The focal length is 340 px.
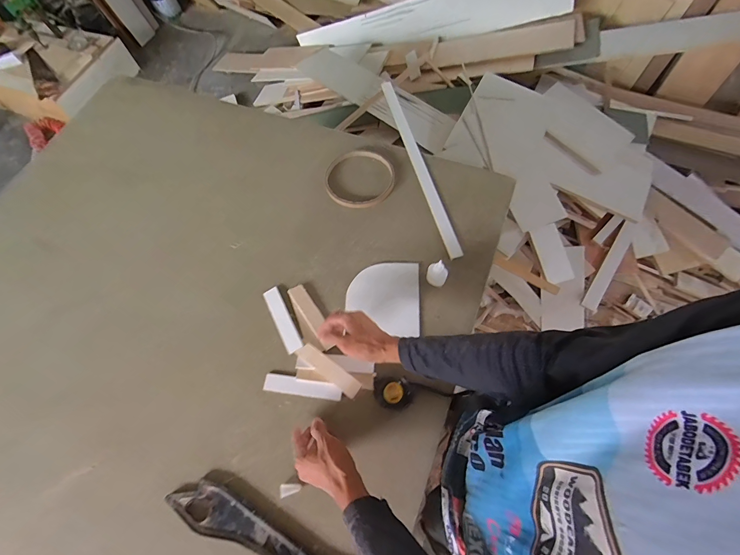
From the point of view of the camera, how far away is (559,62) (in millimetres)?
1359

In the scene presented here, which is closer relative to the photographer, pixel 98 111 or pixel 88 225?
pixel 88 225

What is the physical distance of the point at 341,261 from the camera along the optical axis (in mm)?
733

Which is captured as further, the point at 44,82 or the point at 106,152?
the point at 44,82

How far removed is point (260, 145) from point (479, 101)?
38.68 inches

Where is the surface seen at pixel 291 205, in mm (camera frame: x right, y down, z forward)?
(-175, -162, 756)

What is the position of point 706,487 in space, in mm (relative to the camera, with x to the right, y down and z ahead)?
(195, 121, 194)

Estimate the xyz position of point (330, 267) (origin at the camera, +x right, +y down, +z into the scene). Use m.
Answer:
(-0.084, -0.021, 0.729)

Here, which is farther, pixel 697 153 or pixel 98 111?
pixel 697 153

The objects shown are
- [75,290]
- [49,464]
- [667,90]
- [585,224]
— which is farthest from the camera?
[667,90]

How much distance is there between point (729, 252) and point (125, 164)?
6.475ft

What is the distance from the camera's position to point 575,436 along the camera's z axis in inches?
11.12

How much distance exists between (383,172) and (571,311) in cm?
93.2

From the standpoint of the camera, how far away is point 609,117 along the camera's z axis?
1352 mm

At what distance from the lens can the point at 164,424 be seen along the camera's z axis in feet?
2.020

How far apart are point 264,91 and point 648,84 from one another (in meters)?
1.882

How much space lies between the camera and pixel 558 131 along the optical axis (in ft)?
4.372

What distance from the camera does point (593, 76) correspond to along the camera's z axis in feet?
5.028

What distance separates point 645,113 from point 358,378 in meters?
1.620

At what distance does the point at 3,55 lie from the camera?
181.0 cm

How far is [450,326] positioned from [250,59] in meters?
2.212

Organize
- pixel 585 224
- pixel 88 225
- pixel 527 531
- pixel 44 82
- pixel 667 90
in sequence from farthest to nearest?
1. pixel 44 82
2. pixel 667 90
3. pixel 585 224
4. pixel 88 225
5. pixel 527 531

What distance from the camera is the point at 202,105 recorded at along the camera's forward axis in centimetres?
86.2
